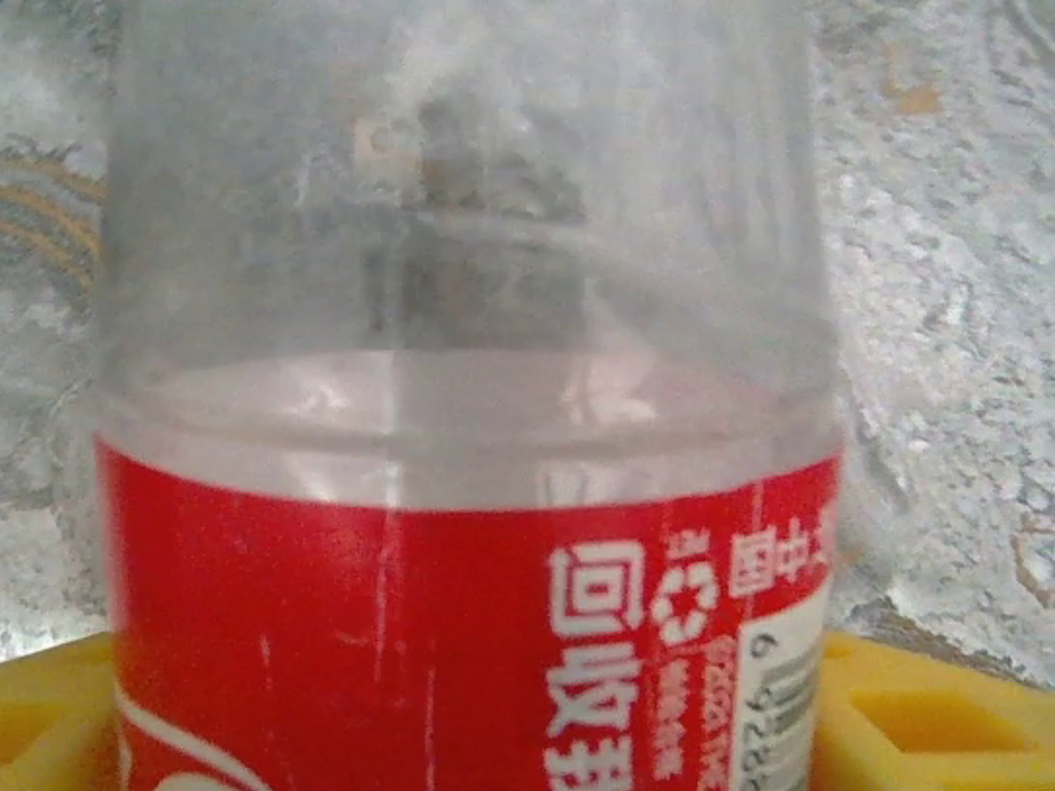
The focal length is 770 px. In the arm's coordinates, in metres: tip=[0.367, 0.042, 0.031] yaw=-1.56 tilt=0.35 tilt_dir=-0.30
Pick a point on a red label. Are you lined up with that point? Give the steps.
Red label: at (340, 669)
Where the gripper would land: (441, 603)
Gap right in the image ≈ -0.012 m
Gap up in the image ≈ 0.021 m (measured parallel to the ground, though from here the point appears below the landing spot)
Image right, in the arm's axes = (cos(yaw), sin(yaw)) = (cos(-1.56), sin(-1.56)) = (0.011, -1.000)
Image up, in the arm's axes = (-sin(yaw), cos(yaw)) = (1.000, 0.011)
Move = gap right · image right + gap up · image up = -0.012 · (0.011, -1.000) + 0.021 · (1.000, 0.011) = (0.021, 0.012) m
Target = tip + move = (0.367, 0.042) + (0.021, 0.012) = (0.388, 0.054) m
Distance to move = √(0.021² + 0.012²) = 0.024 m
Lined up (within 0.02 m)? 0.024 ≥ 0.02, so no
